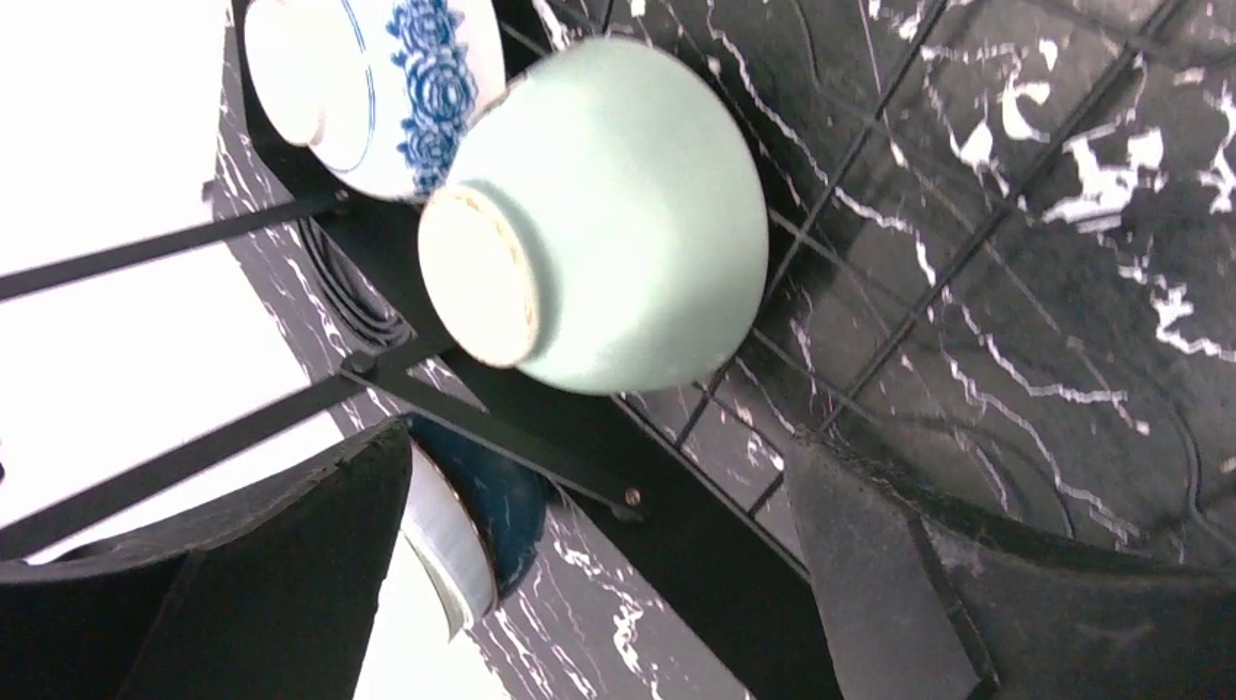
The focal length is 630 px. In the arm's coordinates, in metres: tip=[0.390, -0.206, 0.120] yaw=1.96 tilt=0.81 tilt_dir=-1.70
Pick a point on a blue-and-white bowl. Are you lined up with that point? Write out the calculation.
Blue-and-white bowl: pixel (379, 72)
Going straight down, the gripper lands at: (751, 331)
Offset right in the image ~ -0.128 m
Offset up in the image ~ 0.069 m
Image right, in the arm's axes = (cos(yaw), sin(yaw)) = (cos(1.96), sin(1.96)) = (-0.379, 0.925)
Image up, in the arm's axes = (-sin(yaw), cos(yaw)) = (-0.925, -0.379)
Move = offset right * image right + offset up * image up = -0.128 * (-0.379, 0.925) + 0.069 * (-0.925, -0.379) = (-0.015, -0.145) m
Target = tip + move = (0.390, -0.206) + (-0.015, -0.145) = (0.375, -0.351) m
Distance to move = sqrt((-0.015)**2 + (-0.145)**2) = 0.146 m
Lined up (within 0.02 m)? 0.146 >= 0.02, so no
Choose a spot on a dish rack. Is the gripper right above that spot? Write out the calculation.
Dish rack: pixel (723, 572)
Going straight down, the gripper lands at: (751, 331)
Offset right in the image ~ 0.011 m, ignoring height (the point only appears left of the landing spot because of the viewpoint)
Offset up in the image ~ -0.081 m
Image right, in the arm's axes = (cos(yaw), sin(yaw)) = (cos(1.96), sin(1.96)) = (-0.379, 0.925)
Image up, in the arm's axes = (-sin(yaw), cos(yaw)) = (-0.925, -0.379)
Move = offset right * image right + offset up * image up = 0.011 * (-0.379, 0.925) + (-0.081) * (-0.925, -0.379) = (0.071, 0.041) m
Target = tip + move = (0.390, -0.206) + (0.071, 0.041) = (0.461, -0.165) m
Distance to move = sqrt(0.071**2 + 0.041**2) = 0.082 m
Lined up (within 0.02 m)? 0.082 >= 0.02, so no
